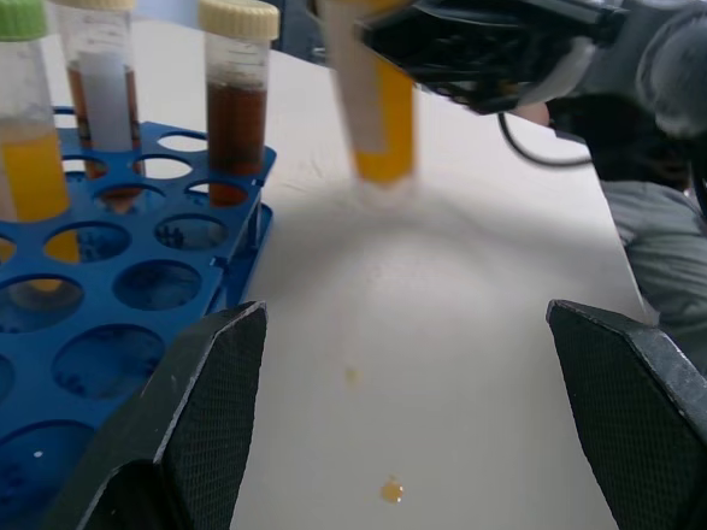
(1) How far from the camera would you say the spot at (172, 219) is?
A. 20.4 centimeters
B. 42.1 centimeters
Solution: A
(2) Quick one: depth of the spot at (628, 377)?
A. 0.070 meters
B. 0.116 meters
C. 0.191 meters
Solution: A
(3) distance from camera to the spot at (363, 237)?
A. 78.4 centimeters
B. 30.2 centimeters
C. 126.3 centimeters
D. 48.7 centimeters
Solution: B
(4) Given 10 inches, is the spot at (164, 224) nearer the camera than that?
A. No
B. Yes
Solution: B
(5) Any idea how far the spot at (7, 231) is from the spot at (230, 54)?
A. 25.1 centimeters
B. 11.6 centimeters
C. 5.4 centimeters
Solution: B
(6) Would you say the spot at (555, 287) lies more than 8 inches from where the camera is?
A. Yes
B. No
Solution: A
